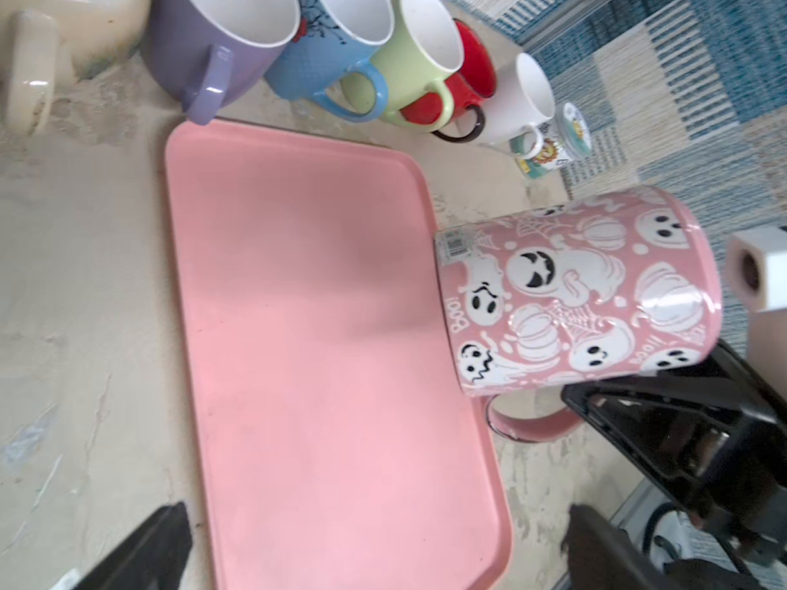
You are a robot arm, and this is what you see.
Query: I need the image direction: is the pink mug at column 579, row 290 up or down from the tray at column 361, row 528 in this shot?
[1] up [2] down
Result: 1
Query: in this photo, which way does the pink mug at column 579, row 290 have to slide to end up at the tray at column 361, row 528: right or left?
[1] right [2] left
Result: 2
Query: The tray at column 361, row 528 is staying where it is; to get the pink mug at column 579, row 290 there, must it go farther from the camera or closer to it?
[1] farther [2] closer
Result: 1
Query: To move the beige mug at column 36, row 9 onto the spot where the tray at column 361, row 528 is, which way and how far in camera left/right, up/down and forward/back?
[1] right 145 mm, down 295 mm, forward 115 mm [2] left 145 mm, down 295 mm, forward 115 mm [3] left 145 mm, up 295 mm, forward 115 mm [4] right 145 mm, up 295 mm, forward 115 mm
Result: 1
